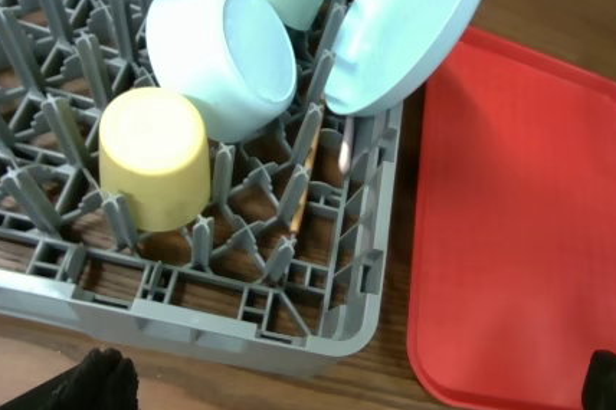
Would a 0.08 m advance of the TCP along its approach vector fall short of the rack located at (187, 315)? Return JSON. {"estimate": true}
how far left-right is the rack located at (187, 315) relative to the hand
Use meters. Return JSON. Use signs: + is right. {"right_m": -0.091}
